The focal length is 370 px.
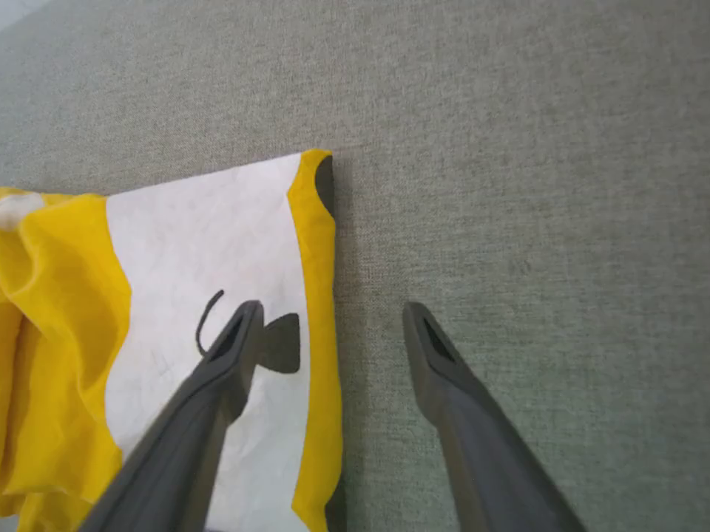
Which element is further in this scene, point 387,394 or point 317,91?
point 317,91

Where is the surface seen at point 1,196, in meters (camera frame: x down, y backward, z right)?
(-0.034, -0.161, -0.170)

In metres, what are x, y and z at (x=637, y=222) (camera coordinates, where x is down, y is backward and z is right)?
(-0.014, -0.117, 0.088)

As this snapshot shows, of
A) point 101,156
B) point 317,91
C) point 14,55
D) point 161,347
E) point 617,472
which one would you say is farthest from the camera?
point 14,55

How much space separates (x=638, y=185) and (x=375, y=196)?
0.09 m

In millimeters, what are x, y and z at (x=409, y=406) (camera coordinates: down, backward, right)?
(48, -127, 18)

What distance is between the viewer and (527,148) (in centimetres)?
13.1

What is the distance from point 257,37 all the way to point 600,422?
0.726 feet

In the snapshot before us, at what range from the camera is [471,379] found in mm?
80

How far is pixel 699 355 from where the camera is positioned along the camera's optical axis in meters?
0.11

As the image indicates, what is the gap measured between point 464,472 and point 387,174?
0.11 metres

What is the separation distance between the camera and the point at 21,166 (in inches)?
8.76

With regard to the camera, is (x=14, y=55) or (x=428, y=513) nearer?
(x=428, y=513)

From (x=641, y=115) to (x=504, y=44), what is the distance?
56 mm

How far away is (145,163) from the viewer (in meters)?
0.18

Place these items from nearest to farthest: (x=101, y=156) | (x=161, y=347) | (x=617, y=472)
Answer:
(x=617, y=472), (x=161, y=347), (x=101, y=156)

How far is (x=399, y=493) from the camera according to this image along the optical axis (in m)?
0.12

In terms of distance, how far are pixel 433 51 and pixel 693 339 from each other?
13.5cm

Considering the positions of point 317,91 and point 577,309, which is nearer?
point 577,309

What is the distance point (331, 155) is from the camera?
0.14 meters

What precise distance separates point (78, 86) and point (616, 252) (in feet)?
1.03

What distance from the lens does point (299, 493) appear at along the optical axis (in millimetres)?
112

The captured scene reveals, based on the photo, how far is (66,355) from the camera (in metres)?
0.13
